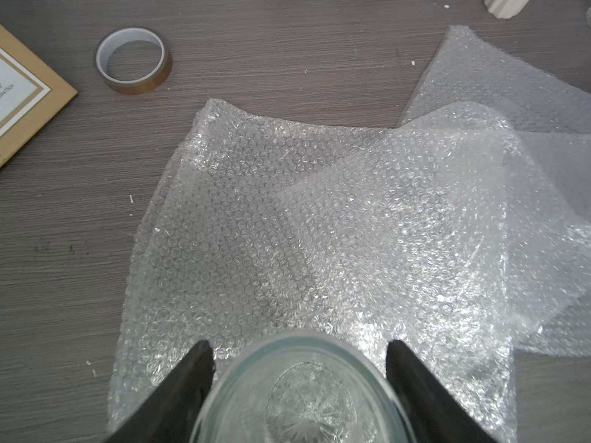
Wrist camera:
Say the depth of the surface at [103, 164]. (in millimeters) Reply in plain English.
The depth at the surface at [103, 164] is 291 millimeters.
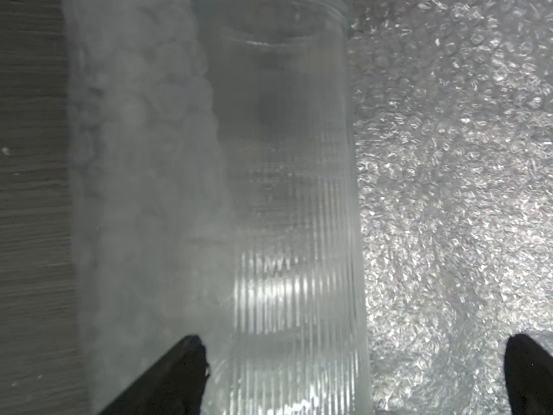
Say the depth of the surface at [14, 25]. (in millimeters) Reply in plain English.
The depth at the surface at [14, 25] is 169 millimeters.
